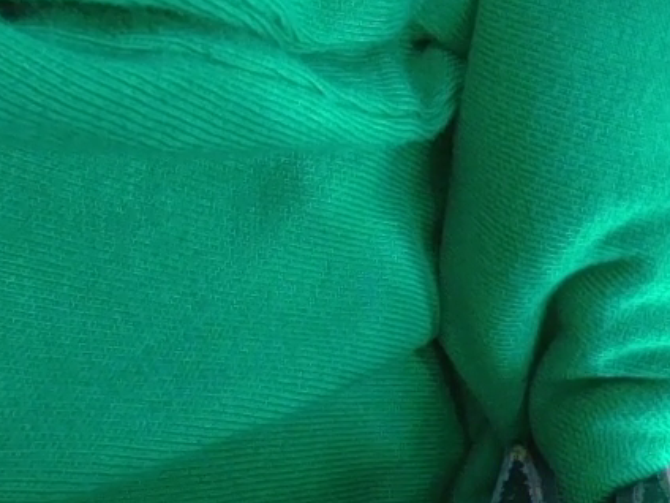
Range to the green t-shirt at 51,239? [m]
I'd estimate 0.107 m.
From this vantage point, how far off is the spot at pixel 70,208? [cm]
10.8 cm, roughly.
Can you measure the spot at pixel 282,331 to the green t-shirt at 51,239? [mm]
Roughly 28 mm.
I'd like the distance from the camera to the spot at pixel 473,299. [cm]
The camera is 13.3 cm from the spot at pixel 473,299.
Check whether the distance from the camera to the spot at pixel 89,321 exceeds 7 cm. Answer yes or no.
yes
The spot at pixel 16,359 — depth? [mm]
Estimated at 106 mm.
